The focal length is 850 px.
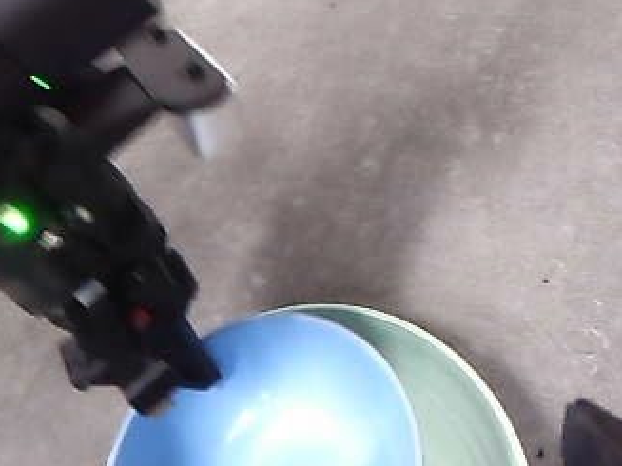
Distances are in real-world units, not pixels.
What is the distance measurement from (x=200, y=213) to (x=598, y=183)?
0.712ft

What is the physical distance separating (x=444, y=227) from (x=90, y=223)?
212 mm

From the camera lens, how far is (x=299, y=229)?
0.473 meters

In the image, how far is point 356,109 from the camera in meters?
0.503

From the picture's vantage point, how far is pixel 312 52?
0.539 m

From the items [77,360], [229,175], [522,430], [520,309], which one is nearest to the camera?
[77,360]

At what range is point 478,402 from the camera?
14.69 inches

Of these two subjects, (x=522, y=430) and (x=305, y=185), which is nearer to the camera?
(x=522, y=430)

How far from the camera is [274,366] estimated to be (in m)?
0.389

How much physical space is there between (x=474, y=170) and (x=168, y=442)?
210 millimetres

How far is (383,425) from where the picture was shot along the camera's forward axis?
1.202 feet

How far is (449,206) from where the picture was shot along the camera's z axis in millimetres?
450

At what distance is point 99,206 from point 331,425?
157 mm

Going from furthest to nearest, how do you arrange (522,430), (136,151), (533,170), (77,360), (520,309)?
(136,151), (533,170), (520,309), (522,430), (77,360)

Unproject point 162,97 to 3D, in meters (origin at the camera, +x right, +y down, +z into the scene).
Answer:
(-0.050, -0.046, 0.285)

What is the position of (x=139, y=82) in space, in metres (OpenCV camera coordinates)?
(-0.058, -0.051, 0.285)

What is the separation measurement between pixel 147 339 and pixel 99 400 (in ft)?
0.481

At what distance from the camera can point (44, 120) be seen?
0.889 ft

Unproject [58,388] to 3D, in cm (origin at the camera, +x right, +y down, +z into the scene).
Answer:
(-14.1, 8.7, 47.0)

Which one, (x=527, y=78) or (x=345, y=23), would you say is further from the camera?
(x=345, y=23)

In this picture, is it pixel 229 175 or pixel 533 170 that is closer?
pixel 533 170

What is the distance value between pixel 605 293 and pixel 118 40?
0.253 meters

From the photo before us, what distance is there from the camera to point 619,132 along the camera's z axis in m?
0.441
